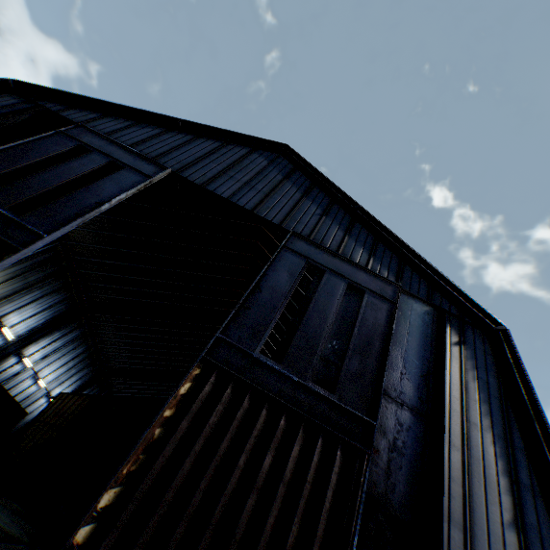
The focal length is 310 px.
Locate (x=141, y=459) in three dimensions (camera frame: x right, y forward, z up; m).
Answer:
(-2.59, 6.16, -3.59)

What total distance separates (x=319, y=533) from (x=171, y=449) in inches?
130

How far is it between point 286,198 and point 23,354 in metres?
24.6

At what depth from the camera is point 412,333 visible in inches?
405

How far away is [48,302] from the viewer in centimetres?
2332

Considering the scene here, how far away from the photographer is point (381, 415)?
811 cm

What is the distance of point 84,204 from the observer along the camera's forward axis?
10096 mm

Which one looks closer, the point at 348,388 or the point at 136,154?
the point at 348,388

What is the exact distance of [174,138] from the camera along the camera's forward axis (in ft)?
47.9

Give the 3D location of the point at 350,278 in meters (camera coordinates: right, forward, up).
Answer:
(2.74, 11.05, -0.10)

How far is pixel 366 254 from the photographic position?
12519 mm

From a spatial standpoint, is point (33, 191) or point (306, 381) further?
point (33, 191)

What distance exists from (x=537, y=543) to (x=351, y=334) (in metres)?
6.04

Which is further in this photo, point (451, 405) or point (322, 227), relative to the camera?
point (322, 227)

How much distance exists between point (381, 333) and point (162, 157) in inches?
449

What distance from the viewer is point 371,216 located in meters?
13.9

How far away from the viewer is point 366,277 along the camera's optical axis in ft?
37.1

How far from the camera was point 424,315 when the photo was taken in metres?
11.0

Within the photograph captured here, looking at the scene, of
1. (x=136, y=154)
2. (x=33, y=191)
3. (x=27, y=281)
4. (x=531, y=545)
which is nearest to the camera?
(x=531, y=545)

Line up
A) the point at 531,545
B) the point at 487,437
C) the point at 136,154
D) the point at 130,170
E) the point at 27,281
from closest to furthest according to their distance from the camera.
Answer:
1. the point at 531,545
2. the point at 487,437
3. the point at 130,170
4. the point at 136,154
5. the point at 27,281

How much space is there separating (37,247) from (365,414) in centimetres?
996

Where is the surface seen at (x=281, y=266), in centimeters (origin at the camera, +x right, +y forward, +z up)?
(24, 1053, 30)

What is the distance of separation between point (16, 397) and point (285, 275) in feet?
98.8
